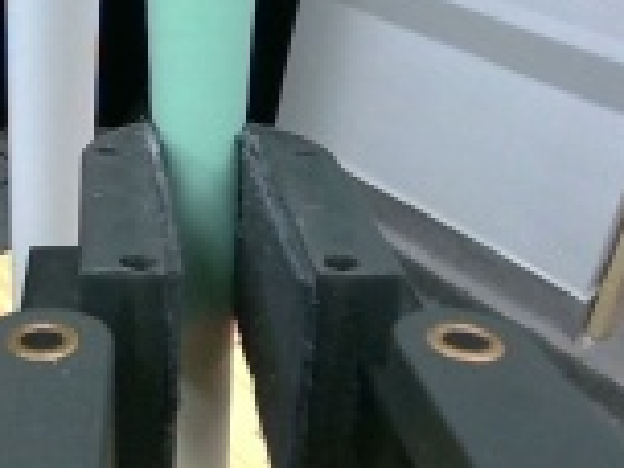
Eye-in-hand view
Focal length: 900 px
Q: What's nearer the camera in this picture, point (523, 174) or point (371, 355)? Answer in a sentence.
A: For point (523, 174) versus point (371, 355), closer to the camera is point (371, 355).
Q: Which of these is closer to the viewer: point (10, 355) or point (597, 162)? Answer in a sentence.
A: Comparing how far point (10, 355) and point (597, 162) are from the camera, the nearer is point (10, 355).
Q: What's the depth of point (617, 26) in this frame (m)? Answer in a sentence.
A: Relative to the camera, point (617, 26) sits at a depth of 1.47 metres.
Q: depth from camera for point (461, 371)
Report lengths in m. Answer in a sentence.
A: Seen from the camera, point (461, 371) lies at a depth of 0.07 metres.
Q: Distance, point (617, 26) to point (371, 355) (m)? Answer in a sentence.
A: Measured point to point, point (617, 26) and point (371, 355) are 1.50 metres apart.
Q: So how far away from us is point (375, 190) in this picture (m)? Answer in a sentence.
A: The z-distance from the camera to point (375, 190) is 1.92 metres.
Q: Taking depth into account, what's the distance between point (10, 355) and point (461, 371) (m)? Answer in a sentence.
A: A straight line from point (10, 355) to point (461, 371) would be 0.03 metres long.
Q: Next, the distance between point (523, 174) and point (375, 190). Report lengths in m. Answer in a sentence.
A: Point (523, 174) and point (375, 190) are 0.34 metres apart.
